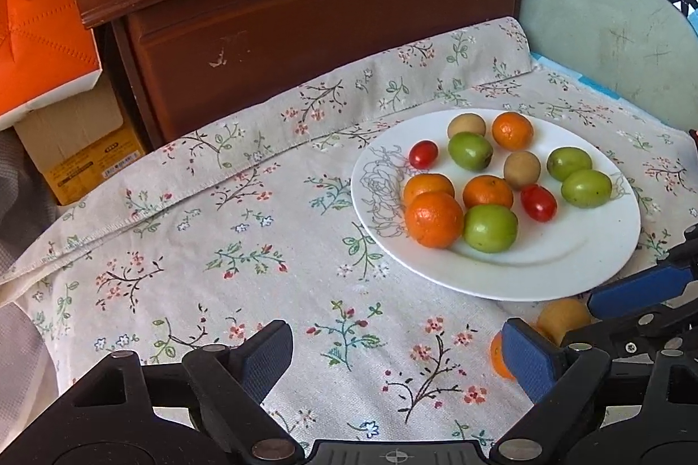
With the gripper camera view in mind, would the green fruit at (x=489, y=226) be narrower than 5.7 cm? yes
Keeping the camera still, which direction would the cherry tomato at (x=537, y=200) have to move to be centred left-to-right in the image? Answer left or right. left
